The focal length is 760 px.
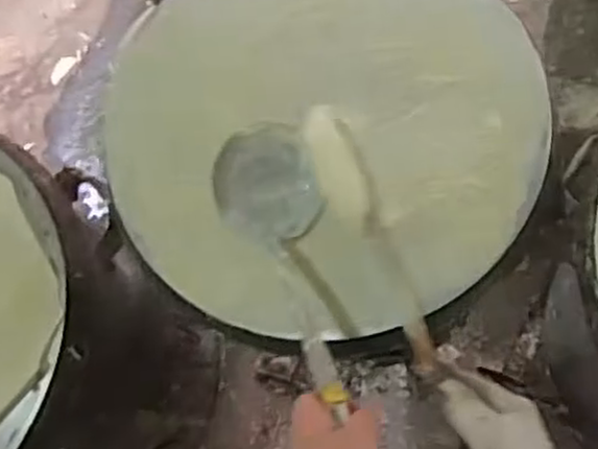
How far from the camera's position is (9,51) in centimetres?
173.1

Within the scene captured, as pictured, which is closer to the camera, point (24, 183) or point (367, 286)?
point (367, 286)

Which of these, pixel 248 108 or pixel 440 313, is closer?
pixel 440 313

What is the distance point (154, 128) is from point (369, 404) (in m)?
0.862

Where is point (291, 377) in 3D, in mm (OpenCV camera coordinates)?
(-8, 283, 1449)

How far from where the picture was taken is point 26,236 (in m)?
0.694

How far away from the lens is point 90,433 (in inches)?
29.89

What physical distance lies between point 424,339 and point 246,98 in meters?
0.273

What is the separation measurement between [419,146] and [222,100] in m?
0.184

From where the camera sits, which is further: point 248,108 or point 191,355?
point 191,355

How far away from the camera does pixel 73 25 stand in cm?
175.1

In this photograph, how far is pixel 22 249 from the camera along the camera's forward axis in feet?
2.277

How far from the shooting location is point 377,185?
2.097ft

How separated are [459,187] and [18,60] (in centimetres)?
136.6

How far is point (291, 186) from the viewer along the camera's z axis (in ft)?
2.144

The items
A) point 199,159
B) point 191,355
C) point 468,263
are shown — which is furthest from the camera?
point 191,355

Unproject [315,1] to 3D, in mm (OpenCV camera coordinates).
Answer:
(17, -219, 740)

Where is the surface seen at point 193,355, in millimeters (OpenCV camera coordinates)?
(-135, 173, 1054)

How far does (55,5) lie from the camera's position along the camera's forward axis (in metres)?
1.745

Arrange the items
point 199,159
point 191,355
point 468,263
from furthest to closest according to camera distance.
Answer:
point 191,355
point 199,159
point 468,263

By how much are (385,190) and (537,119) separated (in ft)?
0.494

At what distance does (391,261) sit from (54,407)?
0.990ft

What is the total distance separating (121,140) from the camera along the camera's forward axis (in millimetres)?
685
